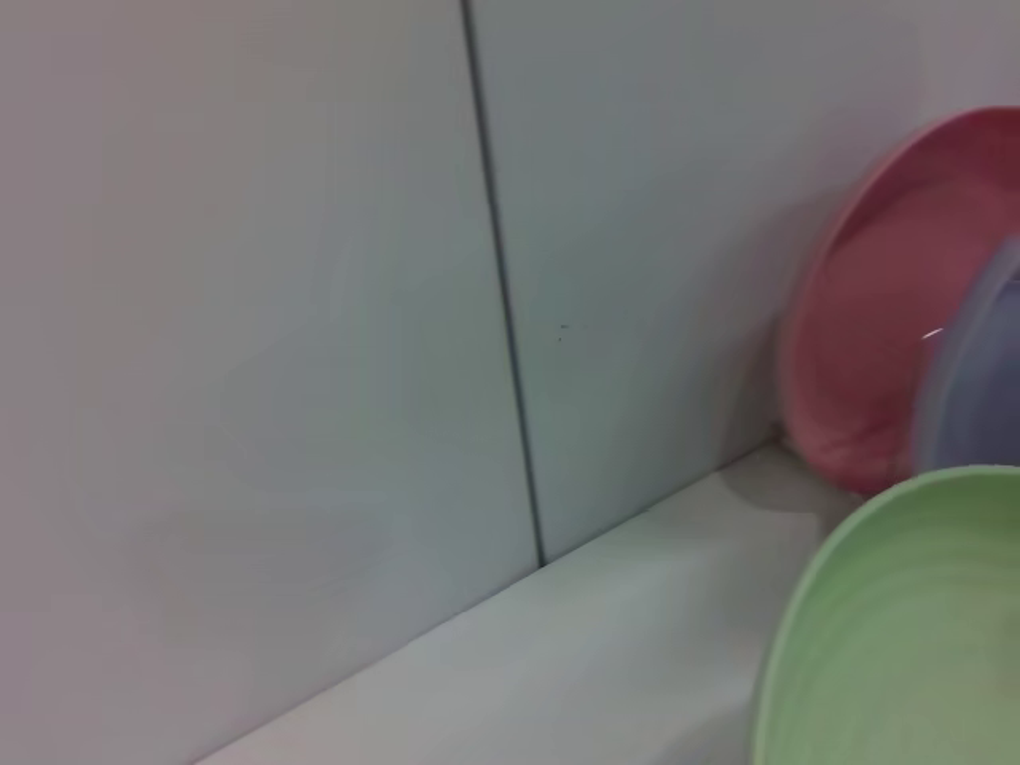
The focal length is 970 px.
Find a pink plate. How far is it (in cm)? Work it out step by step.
Location: (898, 262)
Opposite edges: (814, 467), (975, 111)
Span in pixels = sqrt((975 - 814)^2 + (467 - 111)^2) = 391 px
True span ≈ 18.1 cm
Depth = focal length * true span / span in pixels = 970 * 18.1 / 391 = 44.9 cm
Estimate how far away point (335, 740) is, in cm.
44.4
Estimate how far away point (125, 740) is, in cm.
41.3
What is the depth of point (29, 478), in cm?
33.4
